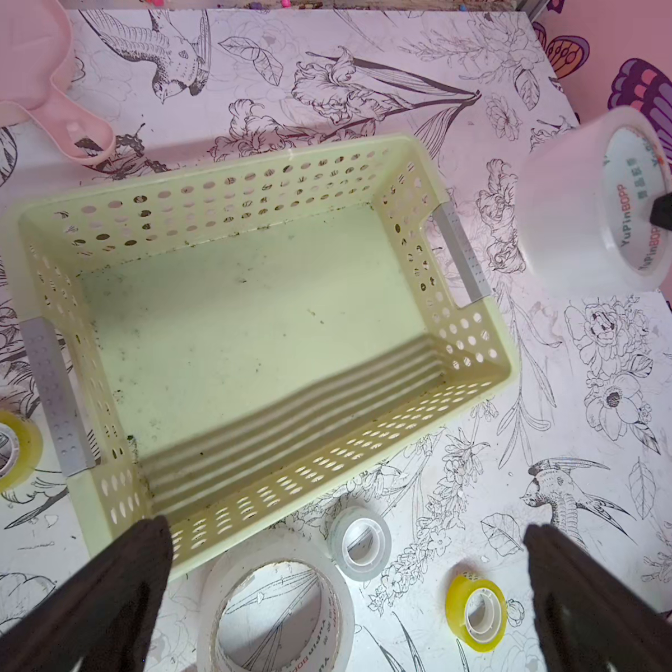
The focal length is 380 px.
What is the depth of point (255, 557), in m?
0.24
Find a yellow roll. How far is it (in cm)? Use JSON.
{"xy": [475, 600], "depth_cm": 31.8}
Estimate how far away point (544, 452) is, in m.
0.38
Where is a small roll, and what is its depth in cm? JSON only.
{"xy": [359, 540], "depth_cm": 30.1}
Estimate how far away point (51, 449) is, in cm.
25.3
